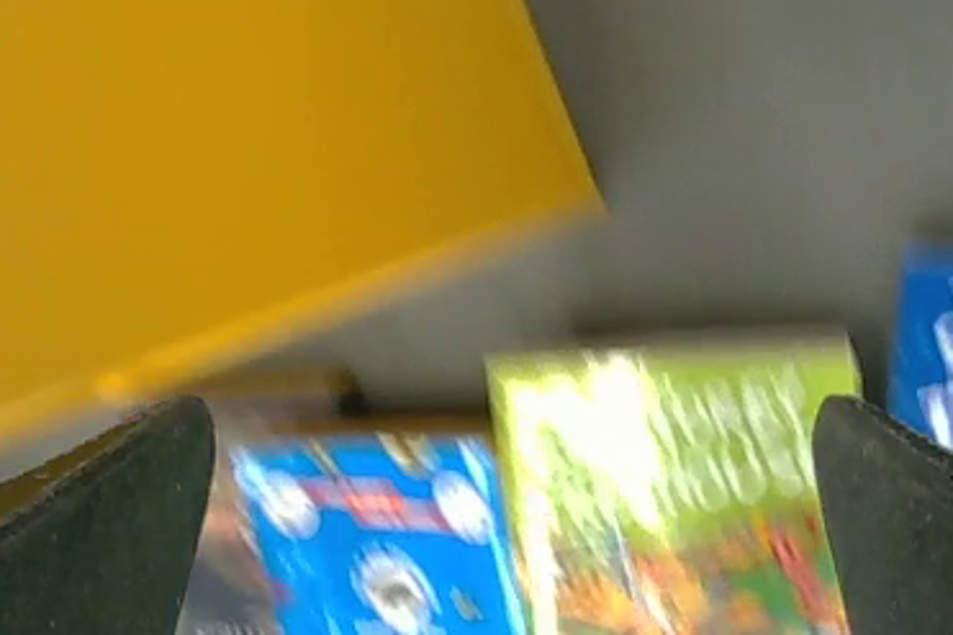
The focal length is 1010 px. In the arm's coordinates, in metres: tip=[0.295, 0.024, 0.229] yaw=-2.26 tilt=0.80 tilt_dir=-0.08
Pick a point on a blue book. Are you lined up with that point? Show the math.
Blue book: at (378, 525)
Going straight down, the gripper lands at: (858, 203)
Error right in the picture ≈ -0.176 m
Error up in the picture ≈ -0.149 m
Picture right, in the arm's axes = (cos(yaw), sin(yaw)) = (cos(-2.26), sin(-2.26)) = (-0.636, -0.772)
Picture up, in the arm's axes = (-sin(yaw), cos(yaw)) = (0.772, -0.636)
Move = error right · picture right + error up · picture up = -0.176 · (-0.636, -0.772) + (-0.149) · (0.772, -0.636) = (-0.003, 0.231) m
Target = tip + move = (0.295, 0.024) + (-0.003, 0.231) = (0.292, 0.255) m
Distance to move = √((-0.003)² + 0.231²) = 0.231 m
Lined up (within 0.02 m)? 0.231 ≥ 0.02, so no
